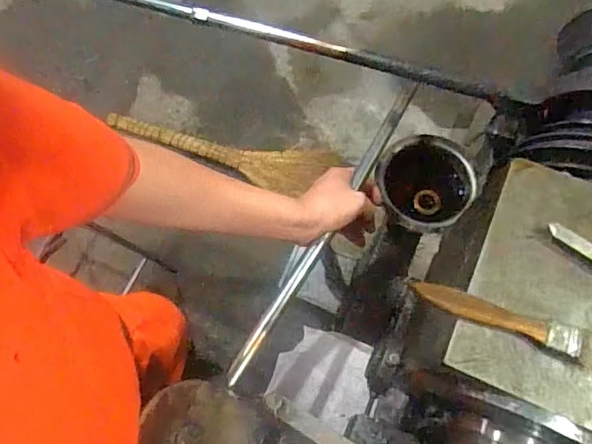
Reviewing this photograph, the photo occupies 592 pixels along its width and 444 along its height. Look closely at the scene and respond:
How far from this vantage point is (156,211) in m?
0.441

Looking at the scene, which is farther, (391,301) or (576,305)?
(391,301)

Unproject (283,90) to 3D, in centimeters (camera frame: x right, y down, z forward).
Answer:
(-4.1, -41.6, 159.5)

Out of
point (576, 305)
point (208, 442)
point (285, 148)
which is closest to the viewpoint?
point (576, 305)

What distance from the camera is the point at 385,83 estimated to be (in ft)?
5.214

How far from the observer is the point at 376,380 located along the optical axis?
1.679 ft

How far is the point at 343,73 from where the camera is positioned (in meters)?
1.630

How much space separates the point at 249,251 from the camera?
1.387m

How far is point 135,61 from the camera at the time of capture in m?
1.583

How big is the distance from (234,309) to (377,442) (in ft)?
3.053

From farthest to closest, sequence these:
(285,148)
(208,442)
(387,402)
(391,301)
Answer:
(285,148)
(391,301)
(387,402)
(208,442)

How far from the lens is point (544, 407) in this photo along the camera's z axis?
13.32 inches

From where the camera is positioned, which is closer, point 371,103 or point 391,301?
point 391,301

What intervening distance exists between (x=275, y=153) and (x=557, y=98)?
1106 mm

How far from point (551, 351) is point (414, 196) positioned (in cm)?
35.8

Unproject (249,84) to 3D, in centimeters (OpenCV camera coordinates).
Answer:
(-15.1, -44.5, 161.6)

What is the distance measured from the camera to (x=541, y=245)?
1.233 feet

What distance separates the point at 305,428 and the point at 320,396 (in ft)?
0.564

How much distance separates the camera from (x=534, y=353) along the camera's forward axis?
0.348m

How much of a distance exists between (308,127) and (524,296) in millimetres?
1280

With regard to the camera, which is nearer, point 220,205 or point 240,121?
point 220,205

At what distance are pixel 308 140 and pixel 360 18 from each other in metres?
0.601

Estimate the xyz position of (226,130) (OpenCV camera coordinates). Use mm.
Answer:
(-233, -306, 1660)
